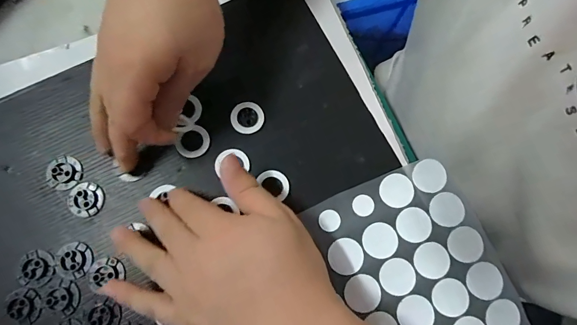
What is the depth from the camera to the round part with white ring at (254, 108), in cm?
29.5
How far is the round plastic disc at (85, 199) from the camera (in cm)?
27.8
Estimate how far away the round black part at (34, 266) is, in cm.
26.5
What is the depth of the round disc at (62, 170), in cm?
28.3
